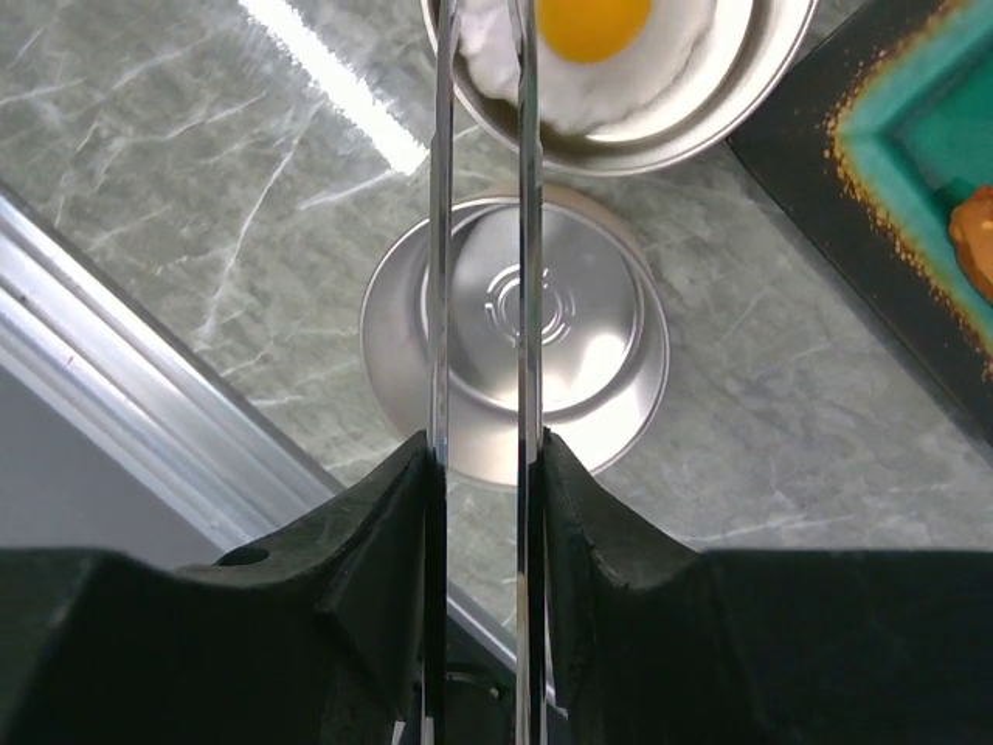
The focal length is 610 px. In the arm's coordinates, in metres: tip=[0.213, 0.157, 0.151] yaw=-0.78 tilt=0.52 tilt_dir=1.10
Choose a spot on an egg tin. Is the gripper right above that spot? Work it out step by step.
Egg tin: pixel (605, 332)
Spot straight below the gripper: (549, 299)
Offset right in the picture ≈ 0.025 m
Offset up in the picture ≈ -0.014 m
Picture right, in the arm's axes = (cos(yaw), sin(yaw)) = (cos(-0.78), sin(-0.78)) = (0.711, -0.703)
Picture up, in the arm's axes = (-sin(yaw), cos(yaw)) = (0.703, 0.711)
Move = offset right × picture right + offset up × picture up = 0.025 × (0.711, -0.703) + (-0.014) × (0.703, 0.711) = (0.008, -0.028) m
Target = tip + move = (0.213, 0.157) + (0.008, -0.028) = (0.221, 0.129) m
Length of the move = √(0.008² + (-0.028)²) = 0.029 m
Lined up (within 0.02 m)? 0.029 ≥ 0.02, so no
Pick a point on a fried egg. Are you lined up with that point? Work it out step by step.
Fried egg: pixel (612, 55)
Spot straight below the gripper: (549, 299)
Offset right in the picture ≈ 0.022 m
Offset up in the picture ≈ 0.094 m
Picture right, in the arm's axes = (cos(yaw), sin(yaw)) = (cos(-0.78), sin(-0.78)) = (0.711, -0.703)
Picture up, in the arm's axes = (-sin(yaw), cos(yaw)) = (0.703, 0.711)
Move = offset right × picture right + offset up × picture up = 0.022 × (0.711, -0.703) + 0.094 × (0.703, 0.711) = (0.082, 0.051) m
Target = tip + move = (0.213, 0.157) + (0.082, 0.051) = (0.295, 0.208) m
Length of the move = √(0.082² + 0.051²) = 0.097 m
Lined up (within 0.02 m)? 0.097 ≥ 0.02, so no
